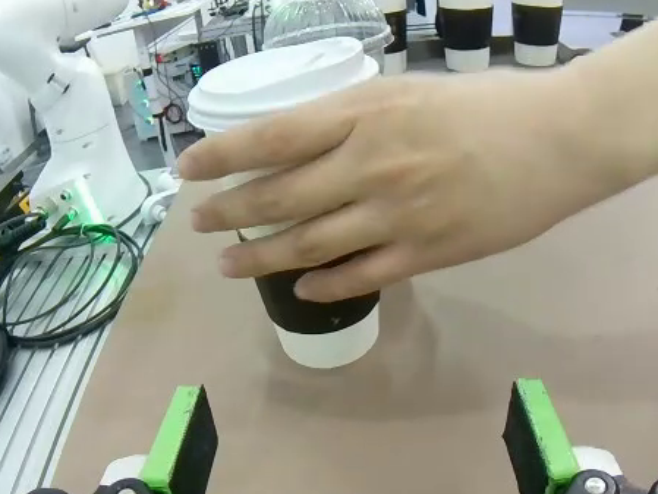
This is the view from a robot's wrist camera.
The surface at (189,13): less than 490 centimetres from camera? Yes.
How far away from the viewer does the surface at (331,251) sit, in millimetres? 216 millimetres.
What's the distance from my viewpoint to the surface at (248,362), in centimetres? 31.3 centimetres.
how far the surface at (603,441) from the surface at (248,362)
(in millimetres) 205 millimetres.
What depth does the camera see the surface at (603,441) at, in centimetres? 22.7 centimetres.
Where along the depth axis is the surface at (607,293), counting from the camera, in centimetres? 31.4 centimetres.
